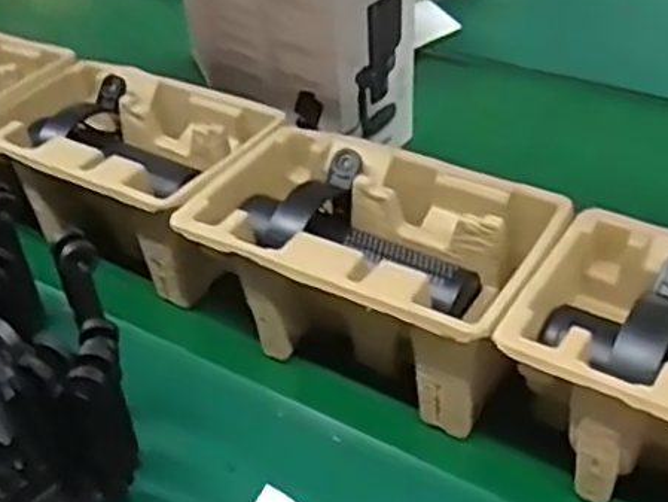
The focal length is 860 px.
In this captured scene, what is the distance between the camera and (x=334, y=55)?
69.0 cm

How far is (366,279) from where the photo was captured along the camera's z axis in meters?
0.510

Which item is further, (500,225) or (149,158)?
(149,158)

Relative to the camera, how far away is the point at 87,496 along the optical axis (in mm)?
498

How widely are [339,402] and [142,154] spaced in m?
0.281

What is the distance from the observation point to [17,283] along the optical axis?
0.564m

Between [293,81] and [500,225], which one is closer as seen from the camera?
[500,225]

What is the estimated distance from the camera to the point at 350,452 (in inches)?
21.29

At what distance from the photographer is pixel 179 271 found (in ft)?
2.051

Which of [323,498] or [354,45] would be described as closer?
[323,498]

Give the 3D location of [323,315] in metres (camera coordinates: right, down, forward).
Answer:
(-0.007, 0.044, 0.591)

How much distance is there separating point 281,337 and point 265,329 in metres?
0.013

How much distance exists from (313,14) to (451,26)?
343mm

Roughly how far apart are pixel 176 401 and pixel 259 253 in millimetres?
105

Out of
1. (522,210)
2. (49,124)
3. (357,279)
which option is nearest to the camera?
(357,279)

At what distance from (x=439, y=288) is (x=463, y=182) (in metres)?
0.093

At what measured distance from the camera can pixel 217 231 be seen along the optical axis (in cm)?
54.9

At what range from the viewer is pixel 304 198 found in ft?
1.882

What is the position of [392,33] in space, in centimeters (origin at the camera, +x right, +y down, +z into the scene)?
(4.9, -18.4, 73.0)

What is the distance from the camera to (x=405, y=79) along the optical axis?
0.768 metres

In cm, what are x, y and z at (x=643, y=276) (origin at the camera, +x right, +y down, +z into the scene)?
(18.6, 1.5, 52.2)

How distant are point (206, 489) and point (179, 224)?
6.58 inches

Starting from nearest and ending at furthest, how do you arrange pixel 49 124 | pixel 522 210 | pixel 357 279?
pixel 357 279 → pixel 522 210 → pixel 49 124
